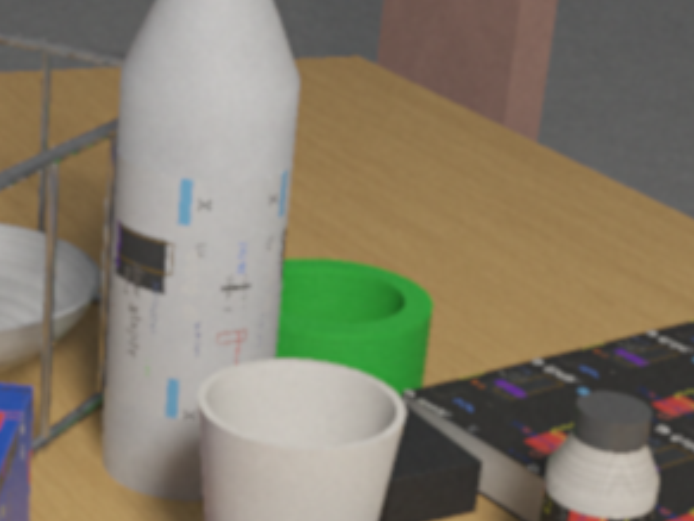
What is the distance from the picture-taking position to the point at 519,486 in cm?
76.5

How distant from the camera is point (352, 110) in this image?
1.393 meters

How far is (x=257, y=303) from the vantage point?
0.734 meters

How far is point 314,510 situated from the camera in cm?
61.4

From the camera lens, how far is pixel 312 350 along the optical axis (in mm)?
829

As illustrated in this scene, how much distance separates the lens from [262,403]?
2.204 feet

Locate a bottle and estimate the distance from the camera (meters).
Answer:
[602, 493], 0.659 meters

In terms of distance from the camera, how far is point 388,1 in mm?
2516

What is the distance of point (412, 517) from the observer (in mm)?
748
